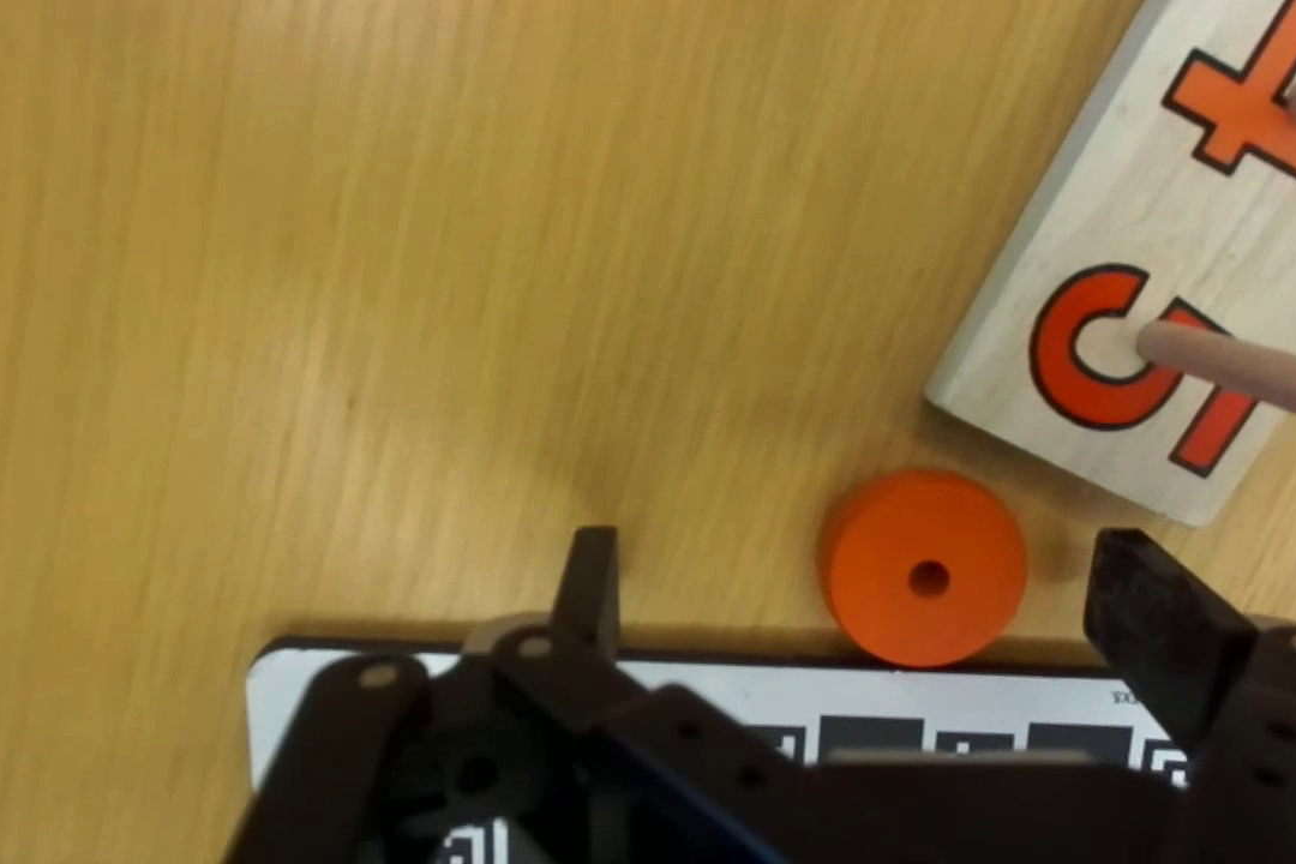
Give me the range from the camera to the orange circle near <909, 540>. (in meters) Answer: 0.155 meters
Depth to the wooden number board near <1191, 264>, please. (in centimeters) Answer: 14.0 centimeters
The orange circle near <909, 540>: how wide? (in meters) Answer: 0.038 meters
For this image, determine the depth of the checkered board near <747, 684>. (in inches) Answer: 6.6 inches
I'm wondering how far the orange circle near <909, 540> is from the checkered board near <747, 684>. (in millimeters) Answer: 42 millimeters
